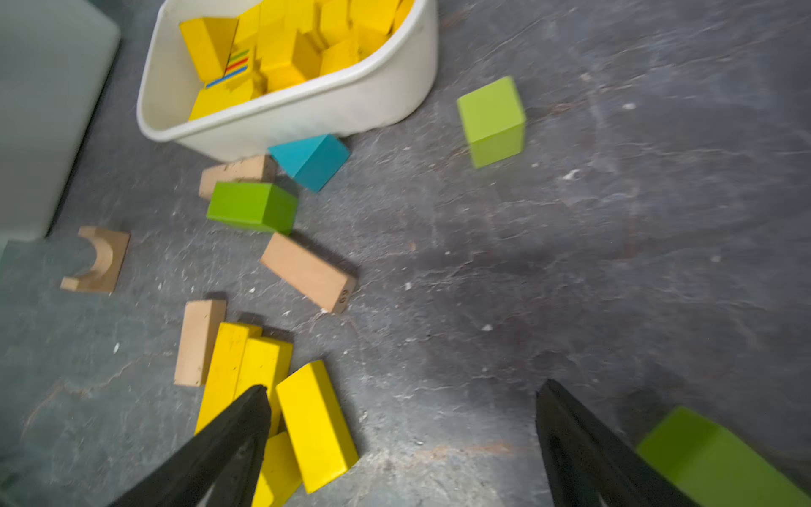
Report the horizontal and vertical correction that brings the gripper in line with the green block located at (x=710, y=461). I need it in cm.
right by 11.0; down by 2.1
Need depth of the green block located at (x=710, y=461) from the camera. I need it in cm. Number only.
10.1
